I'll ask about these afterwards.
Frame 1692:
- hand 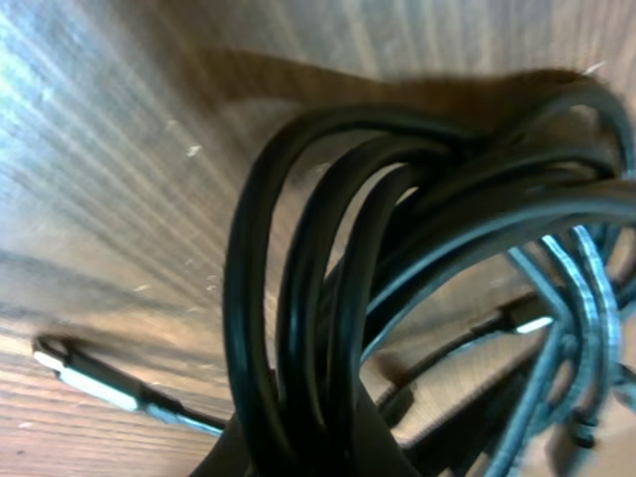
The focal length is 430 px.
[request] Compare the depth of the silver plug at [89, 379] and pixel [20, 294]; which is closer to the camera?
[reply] Pixel [20, 294]
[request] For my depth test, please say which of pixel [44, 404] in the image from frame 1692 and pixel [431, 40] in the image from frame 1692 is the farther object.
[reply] Pixel [44, 404] in the image from frame 1692
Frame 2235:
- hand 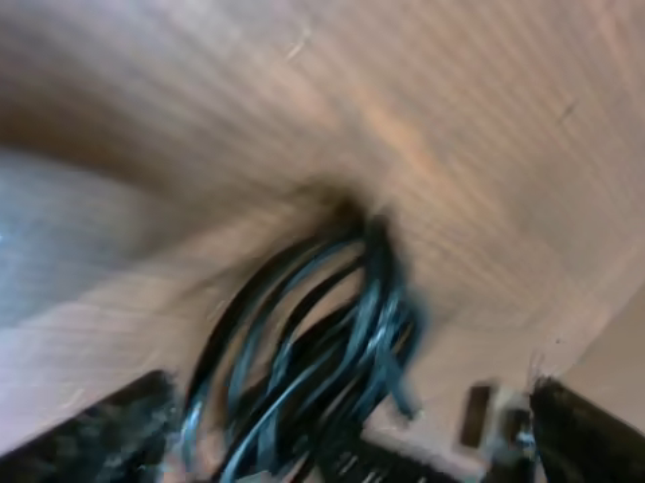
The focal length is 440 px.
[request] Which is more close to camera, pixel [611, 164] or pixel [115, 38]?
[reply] Pixel [115, 38]
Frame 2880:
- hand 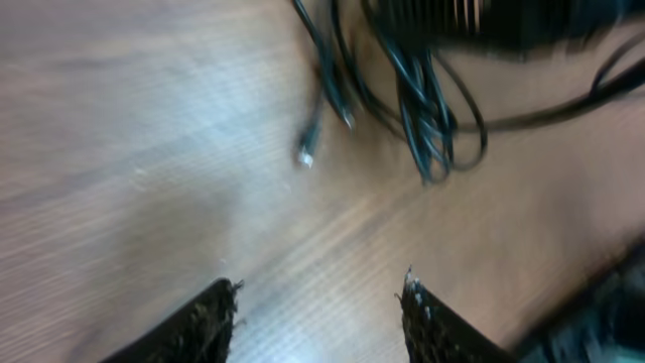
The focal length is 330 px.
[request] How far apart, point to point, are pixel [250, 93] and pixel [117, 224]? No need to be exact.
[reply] 5 inches
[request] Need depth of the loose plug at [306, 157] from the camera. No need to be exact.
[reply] 10 inches
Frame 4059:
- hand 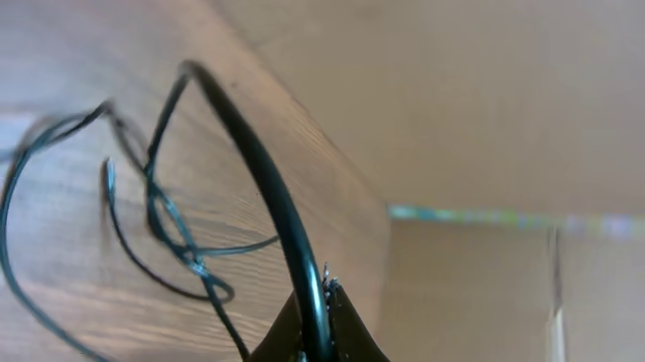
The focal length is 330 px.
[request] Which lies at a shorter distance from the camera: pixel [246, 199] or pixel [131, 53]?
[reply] Pixel [131, 53]
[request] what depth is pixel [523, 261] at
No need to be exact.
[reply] 33 inches
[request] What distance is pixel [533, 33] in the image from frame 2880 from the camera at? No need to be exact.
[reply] 5 inches
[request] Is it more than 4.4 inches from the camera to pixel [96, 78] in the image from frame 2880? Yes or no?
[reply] Yes
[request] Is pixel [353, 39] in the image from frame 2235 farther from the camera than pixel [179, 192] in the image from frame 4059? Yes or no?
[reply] No
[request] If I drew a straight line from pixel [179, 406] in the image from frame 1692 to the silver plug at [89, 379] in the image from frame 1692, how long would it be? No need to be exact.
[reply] 2 inches
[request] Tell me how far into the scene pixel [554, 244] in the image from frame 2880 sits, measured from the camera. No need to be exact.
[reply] 14 inches
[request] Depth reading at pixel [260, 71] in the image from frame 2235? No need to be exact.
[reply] 5 inches
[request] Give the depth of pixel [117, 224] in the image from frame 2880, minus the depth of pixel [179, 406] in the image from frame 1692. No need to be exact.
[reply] 2 inches
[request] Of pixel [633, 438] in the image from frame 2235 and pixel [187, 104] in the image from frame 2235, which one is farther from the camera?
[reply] Pixel [187, 104] in the image from frame 2235
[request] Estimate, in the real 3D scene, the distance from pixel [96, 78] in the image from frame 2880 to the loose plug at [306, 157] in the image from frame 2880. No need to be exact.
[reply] 6 inches
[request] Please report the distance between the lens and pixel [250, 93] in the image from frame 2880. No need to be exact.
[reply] 9 inches
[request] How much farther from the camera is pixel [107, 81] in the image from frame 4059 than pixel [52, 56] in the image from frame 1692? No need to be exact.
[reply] 10 inches
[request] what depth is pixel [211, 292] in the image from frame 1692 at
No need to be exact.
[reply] 4 inches
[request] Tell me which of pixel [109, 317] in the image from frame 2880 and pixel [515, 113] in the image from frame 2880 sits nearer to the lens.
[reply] Pixel [109, 317] in the image from frame 2880
